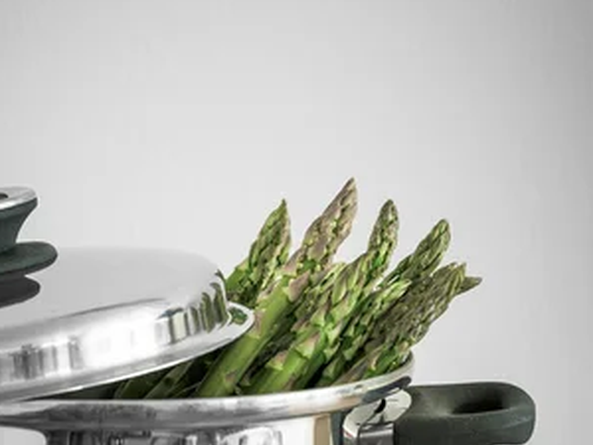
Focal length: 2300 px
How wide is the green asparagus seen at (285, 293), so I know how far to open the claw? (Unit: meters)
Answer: 0.012
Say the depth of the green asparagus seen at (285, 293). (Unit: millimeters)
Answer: 902
